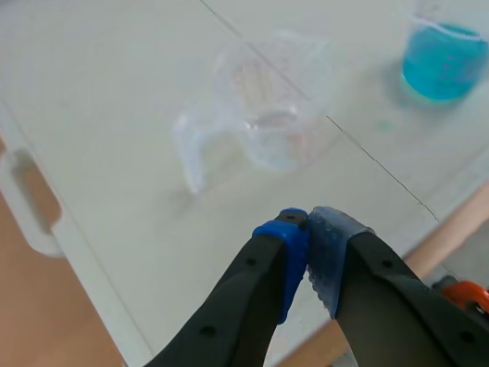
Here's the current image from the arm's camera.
To grasp the blue solution near (444, 66), the gripper must open about 7.0 centimeters.
Going straight from the blue solution near (444, 66) to the orange handle near (464, 292) covers 31.1 centimeters.
